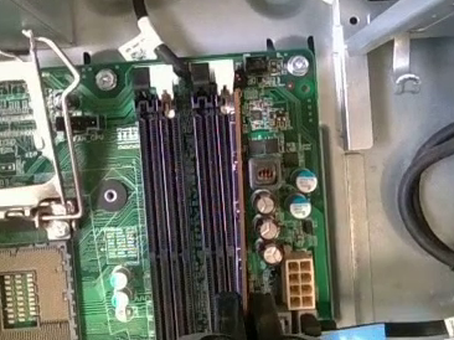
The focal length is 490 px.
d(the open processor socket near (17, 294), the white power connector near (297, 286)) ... 4 inches
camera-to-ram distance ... 7 inches
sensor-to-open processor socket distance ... 7 inches
